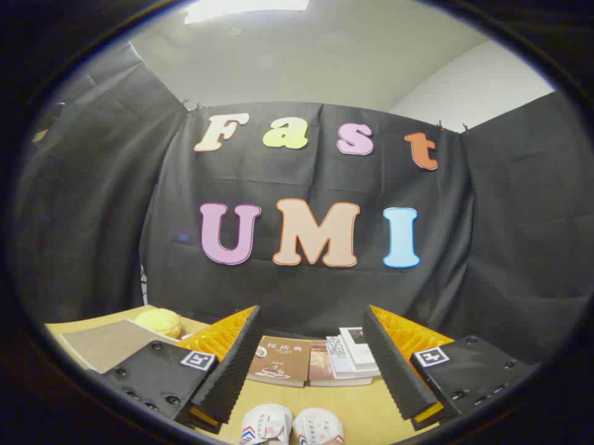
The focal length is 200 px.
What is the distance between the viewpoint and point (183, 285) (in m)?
0.860

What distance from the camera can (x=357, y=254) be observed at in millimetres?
843

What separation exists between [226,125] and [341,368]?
146.7 centimetres

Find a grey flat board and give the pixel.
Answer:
(103, 343)

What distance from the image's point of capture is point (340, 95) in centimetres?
220.1

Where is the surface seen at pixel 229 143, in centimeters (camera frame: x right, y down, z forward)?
(-40.6, -53.4, 106.4)

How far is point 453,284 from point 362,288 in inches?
18.48

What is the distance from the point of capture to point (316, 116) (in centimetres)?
105.0

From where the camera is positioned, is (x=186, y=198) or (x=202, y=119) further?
(x=202, y=119)

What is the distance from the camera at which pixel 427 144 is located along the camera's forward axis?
3.112 ft

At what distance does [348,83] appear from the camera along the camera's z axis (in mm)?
1987

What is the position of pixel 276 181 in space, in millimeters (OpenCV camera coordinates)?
(-103, -230, 970)

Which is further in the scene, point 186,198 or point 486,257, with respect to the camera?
point 186,198

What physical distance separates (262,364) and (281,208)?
72.3 centimetres

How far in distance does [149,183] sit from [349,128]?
1218 mm

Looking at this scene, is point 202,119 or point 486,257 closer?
point 486,257

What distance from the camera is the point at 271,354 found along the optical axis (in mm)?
482

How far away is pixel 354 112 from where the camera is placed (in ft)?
3.424

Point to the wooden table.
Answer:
(367, 411)
